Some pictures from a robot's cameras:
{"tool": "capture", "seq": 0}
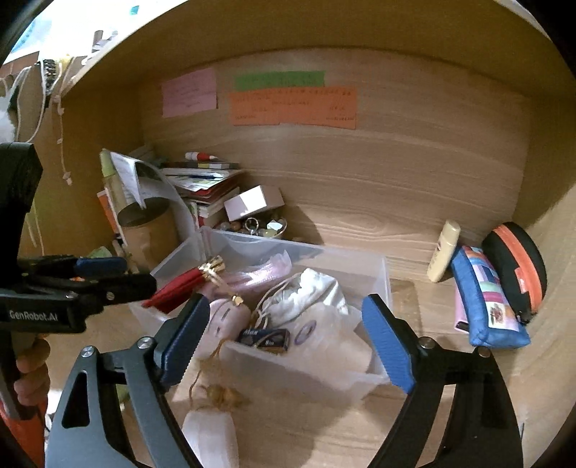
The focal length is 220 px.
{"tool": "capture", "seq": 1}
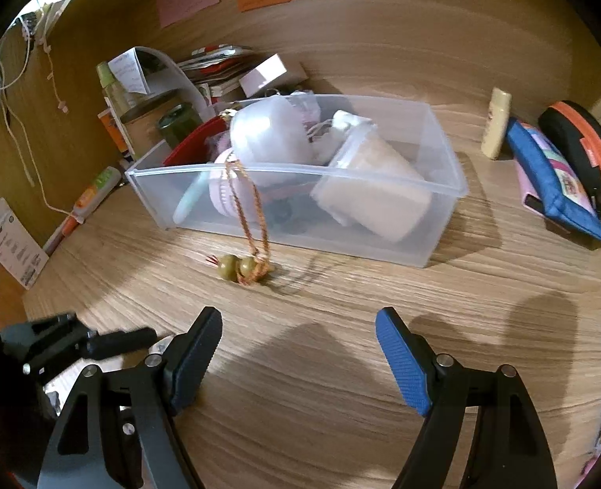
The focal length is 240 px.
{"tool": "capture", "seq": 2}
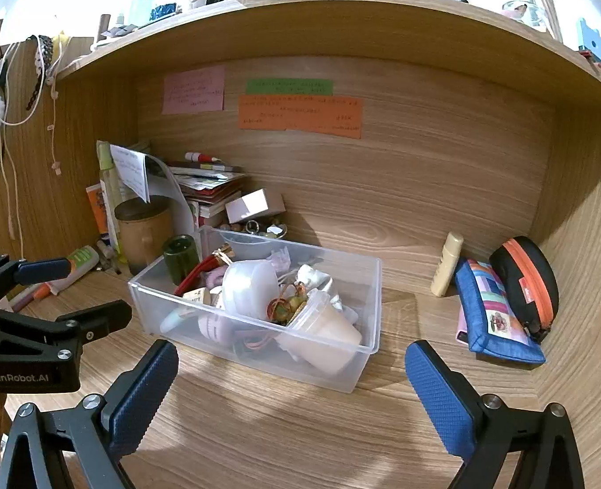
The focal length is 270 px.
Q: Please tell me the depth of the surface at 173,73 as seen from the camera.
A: 41.7 cm
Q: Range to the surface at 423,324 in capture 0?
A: 23.7 cm
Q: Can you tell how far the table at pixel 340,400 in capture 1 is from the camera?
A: 11.1 cm
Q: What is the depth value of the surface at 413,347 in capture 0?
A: 6.5 cm
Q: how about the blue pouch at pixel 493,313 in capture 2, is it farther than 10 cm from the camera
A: Yes
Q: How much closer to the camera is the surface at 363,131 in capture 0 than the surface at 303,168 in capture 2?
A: 15.1 cm
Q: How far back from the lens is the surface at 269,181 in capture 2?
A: 46.0 cm
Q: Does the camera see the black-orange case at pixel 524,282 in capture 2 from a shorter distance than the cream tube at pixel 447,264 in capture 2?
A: Yes
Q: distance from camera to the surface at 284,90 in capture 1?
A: 28.9 cm
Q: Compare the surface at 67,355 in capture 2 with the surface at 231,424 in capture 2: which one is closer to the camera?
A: The surface at 67,355 in capture 2
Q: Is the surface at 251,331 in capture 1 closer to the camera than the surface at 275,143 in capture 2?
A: Yes
